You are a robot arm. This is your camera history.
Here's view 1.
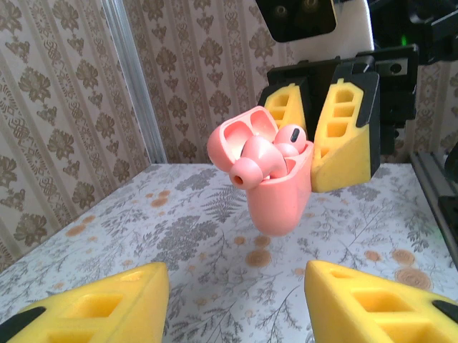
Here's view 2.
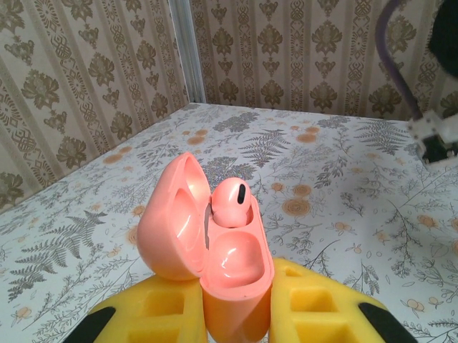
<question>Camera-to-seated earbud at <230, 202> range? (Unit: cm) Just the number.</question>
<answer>10.0</answer>
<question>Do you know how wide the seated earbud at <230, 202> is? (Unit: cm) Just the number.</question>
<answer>1.5</answer>
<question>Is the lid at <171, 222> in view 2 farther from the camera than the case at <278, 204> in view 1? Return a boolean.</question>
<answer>False</answer>
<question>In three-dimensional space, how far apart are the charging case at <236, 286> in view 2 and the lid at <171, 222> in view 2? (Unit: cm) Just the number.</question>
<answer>2.8</answer>
